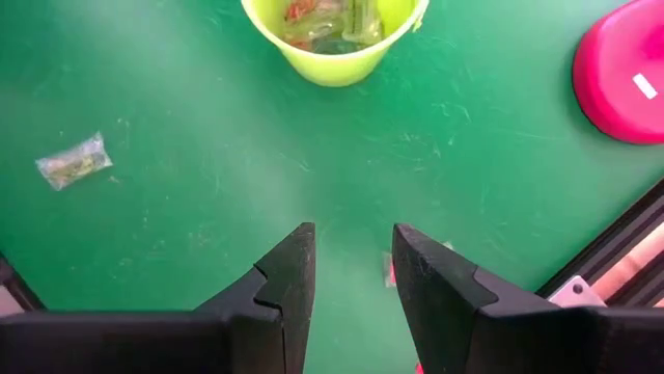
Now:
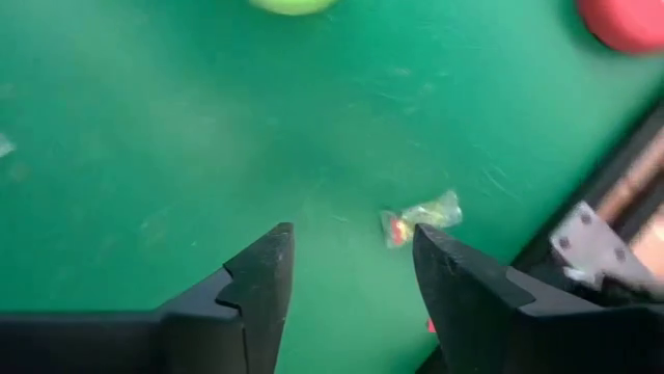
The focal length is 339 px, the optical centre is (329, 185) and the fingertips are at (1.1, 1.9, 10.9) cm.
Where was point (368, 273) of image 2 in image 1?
[367, 307]
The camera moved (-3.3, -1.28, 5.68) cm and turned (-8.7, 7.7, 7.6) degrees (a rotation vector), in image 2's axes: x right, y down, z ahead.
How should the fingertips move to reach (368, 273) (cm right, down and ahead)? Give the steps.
Same point in image 1: (367, 307)
Lens distortion: small
Without the rotation = (367, 307) rotated by (8.7, -7.7, -7.6) degrees = (332, 248)
Disparity in x = 332 - 368 = -36 px
Pixels from centre = 332 - 329 = 3 px
Depth = (focal length × move right - pixels from centre × move ahead) / disparity = (339 × (-3.3) - 3 × 5.68) / (-36) = (-1118.7 - 17.04) / (-36) = -1135.74 / (-36) = 31.5 cm
Right of the camera = (x - centre x) × depth / focal length = (368 - 329) × 31.5 / 339 = 3.6 cm
Down from the camera = (y - centre y) × depth / focal length = (273 - 185) × 31.5 / 339 = 8.2 cm
Offset = (right, down, depth) - fingertips = (3.6, 8.2, 31.5) - (1.1, 1.9, 10.9) = (2.5, 6.3, 20.6) cm
Would the fingertips close on that exact spot? no
